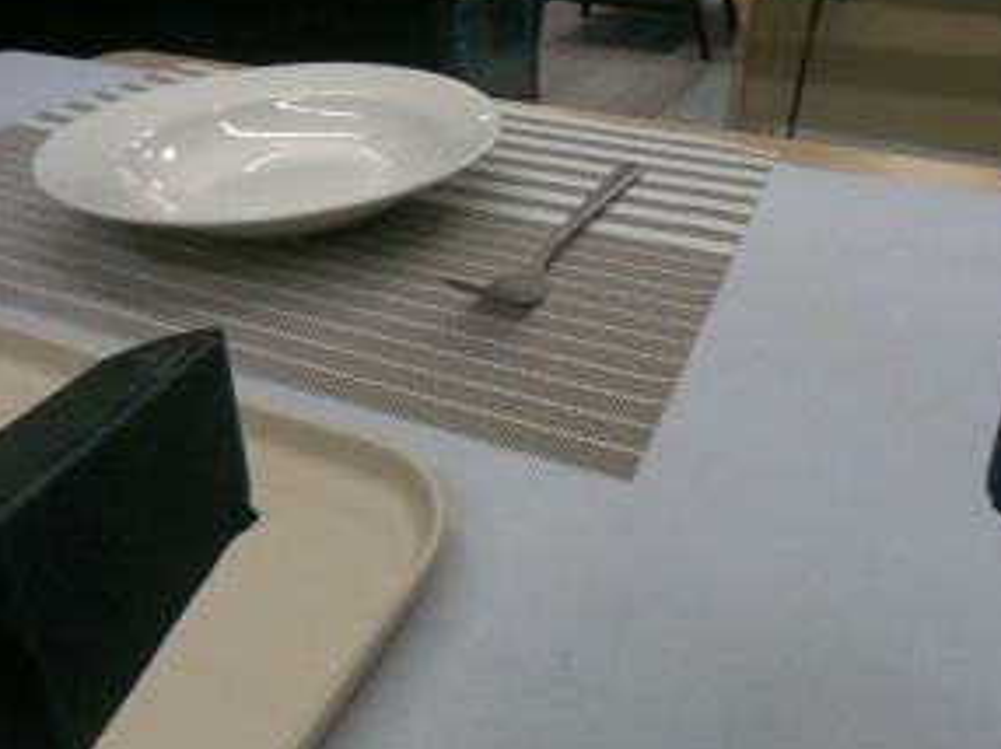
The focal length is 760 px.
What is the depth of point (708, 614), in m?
0.191
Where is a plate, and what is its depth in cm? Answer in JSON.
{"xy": [267, 138], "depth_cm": 42.3}
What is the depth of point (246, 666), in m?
0.175
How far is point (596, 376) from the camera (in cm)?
27.0
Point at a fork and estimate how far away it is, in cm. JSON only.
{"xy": [551, 250], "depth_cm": 33.5}
